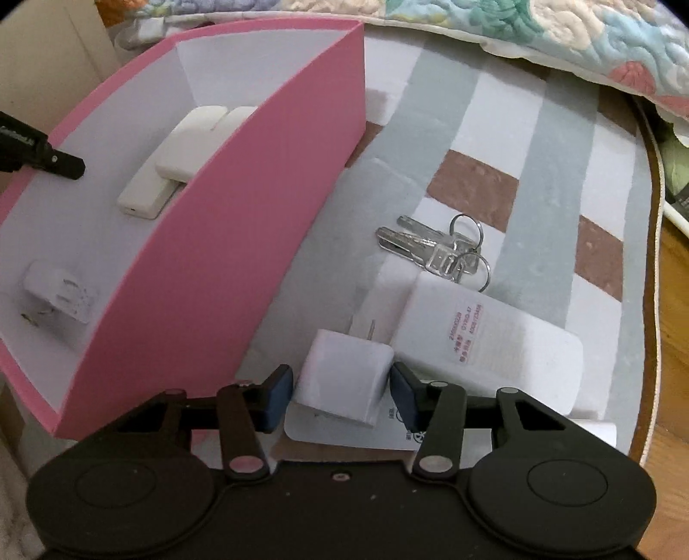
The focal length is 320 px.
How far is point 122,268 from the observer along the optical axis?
0.693 ft

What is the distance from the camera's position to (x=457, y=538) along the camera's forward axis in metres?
0.038

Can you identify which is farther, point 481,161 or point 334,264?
point 481,161

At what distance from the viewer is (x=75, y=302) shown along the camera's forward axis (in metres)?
0.173

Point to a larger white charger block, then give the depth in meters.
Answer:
[487, 349], 0.161 meters

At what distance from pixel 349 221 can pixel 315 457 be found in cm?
15.3

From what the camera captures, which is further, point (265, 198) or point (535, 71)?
point (535, 71)

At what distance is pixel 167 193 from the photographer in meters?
0.235

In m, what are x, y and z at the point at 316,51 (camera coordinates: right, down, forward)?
(-0.018, -0.191, 0.193)

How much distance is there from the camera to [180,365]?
0.121 meters

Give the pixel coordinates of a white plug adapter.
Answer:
[58,297]

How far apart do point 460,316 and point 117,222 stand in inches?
11.19

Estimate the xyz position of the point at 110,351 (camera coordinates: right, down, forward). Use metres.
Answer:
(-0.073, 0.017, 0.082)

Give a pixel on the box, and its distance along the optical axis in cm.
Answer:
[241, 241], 13.9 cm

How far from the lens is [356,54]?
17.1 centimetres

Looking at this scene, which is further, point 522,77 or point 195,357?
point 522,77

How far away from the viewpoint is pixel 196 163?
0.228 meters

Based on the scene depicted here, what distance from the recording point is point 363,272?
0.201 meters

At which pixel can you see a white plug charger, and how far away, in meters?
(345,375), 0.126 meters

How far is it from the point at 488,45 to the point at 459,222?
0.573 ft

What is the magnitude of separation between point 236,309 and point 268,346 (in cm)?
3.9
